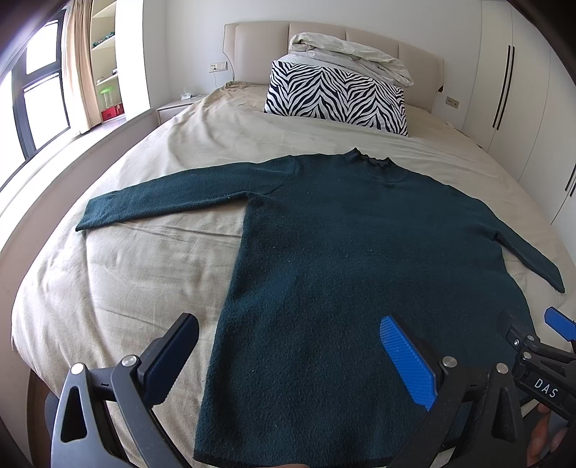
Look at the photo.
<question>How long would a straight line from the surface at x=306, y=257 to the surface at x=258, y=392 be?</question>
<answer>Roughly 16.5 cm.</answer>
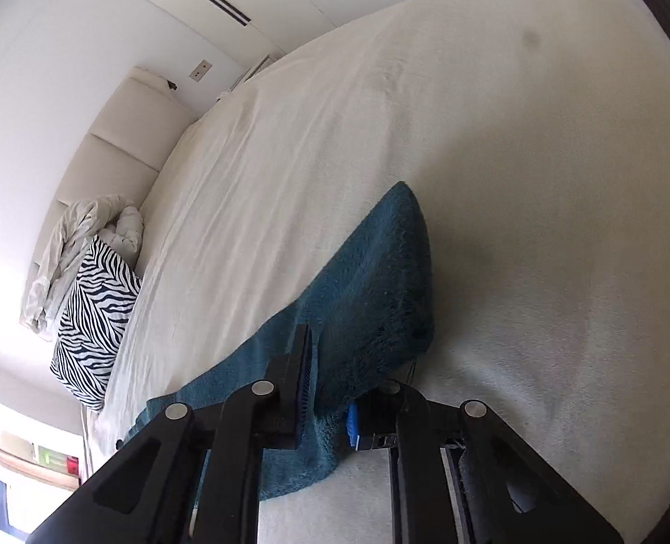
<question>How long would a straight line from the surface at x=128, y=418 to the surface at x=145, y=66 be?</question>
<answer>Roughly 204.9 cm.</answer>
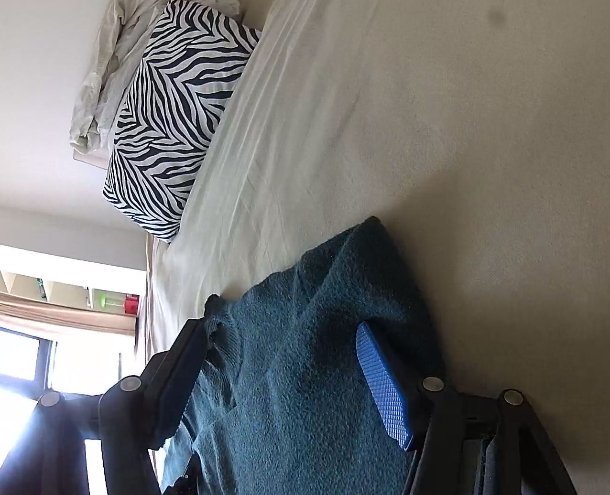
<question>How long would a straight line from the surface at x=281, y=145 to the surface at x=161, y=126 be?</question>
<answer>Roughly 43.9 cm.</answer>
